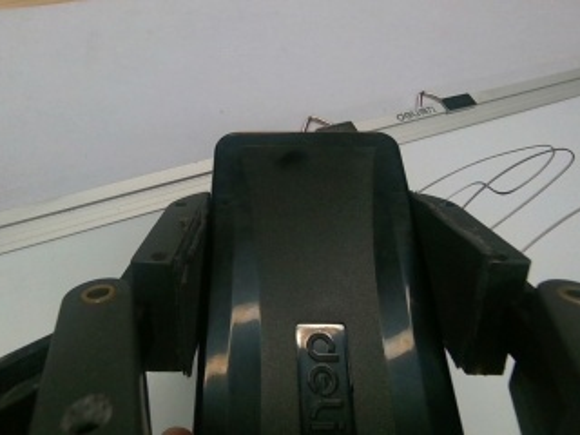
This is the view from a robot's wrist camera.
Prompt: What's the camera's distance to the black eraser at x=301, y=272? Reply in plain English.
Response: Relative to the camera, the black eraser at x=301, y=272 sits at a depth of 8.3 centimetres.

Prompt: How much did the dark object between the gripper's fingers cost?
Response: Can't tell from the photo

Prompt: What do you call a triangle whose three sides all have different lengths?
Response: It is called a scalene triangle.

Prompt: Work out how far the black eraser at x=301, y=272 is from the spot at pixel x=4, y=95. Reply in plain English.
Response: Going straight from the black eraser at x=301, y=272 to the spot at pixel x=4, y=95 covers 18.6 centimetres.

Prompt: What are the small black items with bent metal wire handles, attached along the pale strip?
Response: Binder clips

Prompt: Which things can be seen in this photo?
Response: Black branded object, gripper fingers, clips, pale strip, white surfaces, curved thin lines

